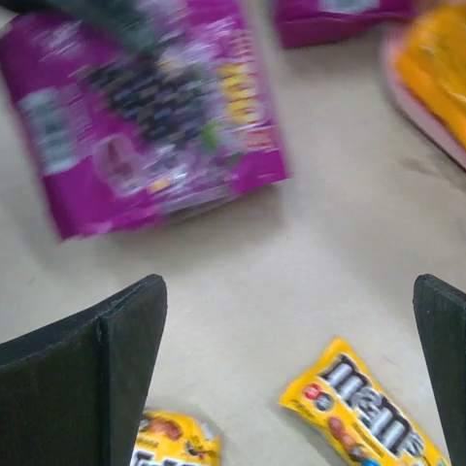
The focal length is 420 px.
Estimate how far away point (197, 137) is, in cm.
28.0
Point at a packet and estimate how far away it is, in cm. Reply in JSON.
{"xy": [336, 397], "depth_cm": 28.0}
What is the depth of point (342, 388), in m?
0.284
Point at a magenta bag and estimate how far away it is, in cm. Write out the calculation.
Pixel: (153, 138)
Edge pixels: (27, 137), (262, 71)
Size in the image = √((262 − 27)² + (137 − 71)²) = 244 px
Actual size ≈ 15.8 cm
Depth = focal length × actual size / size in the image = 420 × 15.8 / 244 = 27.2 cm
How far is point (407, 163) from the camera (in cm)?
38.2
